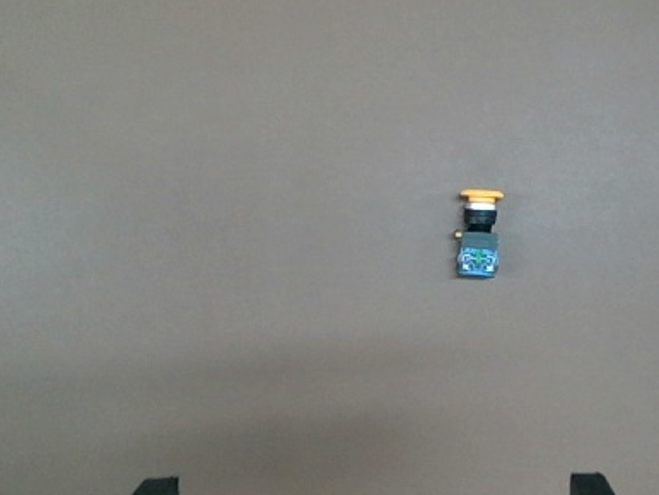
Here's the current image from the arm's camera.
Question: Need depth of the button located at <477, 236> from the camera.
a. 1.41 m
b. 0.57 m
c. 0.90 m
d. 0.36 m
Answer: b

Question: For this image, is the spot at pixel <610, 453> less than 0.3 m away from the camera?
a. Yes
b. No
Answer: b

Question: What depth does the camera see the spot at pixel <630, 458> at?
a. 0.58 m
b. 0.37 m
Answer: a

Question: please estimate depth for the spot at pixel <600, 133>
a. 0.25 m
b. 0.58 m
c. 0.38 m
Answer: b

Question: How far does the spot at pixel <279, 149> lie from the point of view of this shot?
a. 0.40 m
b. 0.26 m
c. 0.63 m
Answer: c

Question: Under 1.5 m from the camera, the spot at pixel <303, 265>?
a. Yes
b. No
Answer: a

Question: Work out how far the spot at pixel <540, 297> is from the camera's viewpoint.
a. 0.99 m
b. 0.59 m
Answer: b

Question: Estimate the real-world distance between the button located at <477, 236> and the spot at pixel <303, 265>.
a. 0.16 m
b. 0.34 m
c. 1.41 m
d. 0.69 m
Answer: a

